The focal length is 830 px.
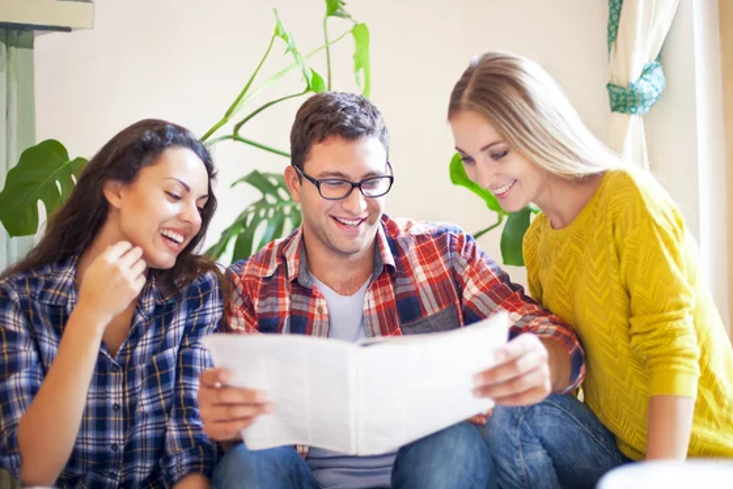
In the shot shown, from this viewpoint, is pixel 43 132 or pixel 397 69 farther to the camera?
pixel 397 69

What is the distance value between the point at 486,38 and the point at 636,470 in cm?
241

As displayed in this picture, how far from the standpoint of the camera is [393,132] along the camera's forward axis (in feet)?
9.54

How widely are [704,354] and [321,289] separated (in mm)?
712

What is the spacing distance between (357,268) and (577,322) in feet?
1.47

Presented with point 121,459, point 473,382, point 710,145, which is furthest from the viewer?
point 710,145

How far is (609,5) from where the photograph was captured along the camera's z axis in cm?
243

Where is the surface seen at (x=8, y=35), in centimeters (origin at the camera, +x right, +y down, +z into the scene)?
(-98, -57, 227)

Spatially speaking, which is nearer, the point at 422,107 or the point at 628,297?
the point at 628,297

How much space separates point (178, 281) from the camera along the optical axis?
5.20 feet

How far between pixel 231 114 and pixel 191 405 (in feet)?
2.85

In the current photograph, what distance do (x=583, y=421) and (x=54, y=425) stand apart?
90 centimetres

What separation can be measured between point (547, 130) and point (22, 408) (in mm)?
1009

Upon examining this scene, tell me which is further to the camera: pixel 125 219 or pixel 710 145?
pixel 710 145

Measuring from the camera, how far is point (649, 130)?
2412 mm

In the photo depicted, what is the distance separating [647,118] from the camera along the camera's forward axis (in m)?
2.42

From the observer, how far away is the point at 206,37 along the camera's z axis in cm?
259

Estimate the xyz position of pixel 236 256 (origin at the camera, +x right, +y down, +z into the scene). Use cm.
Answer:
(-33, 3, 207)

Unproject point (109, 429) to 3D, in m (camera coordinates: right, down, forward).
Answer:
(-0.46, 0.33, 1.48)

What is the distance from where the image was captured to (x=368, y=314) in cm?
161

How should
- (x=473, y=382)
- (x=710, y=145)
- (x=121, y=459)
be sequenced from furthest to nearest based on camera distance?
(x=710, y=145)
(x=121, y=459)
(x=473, y=382)

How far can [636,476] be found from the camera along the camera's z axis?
64 cm

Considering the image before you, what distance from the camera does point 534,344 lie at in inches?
50.5
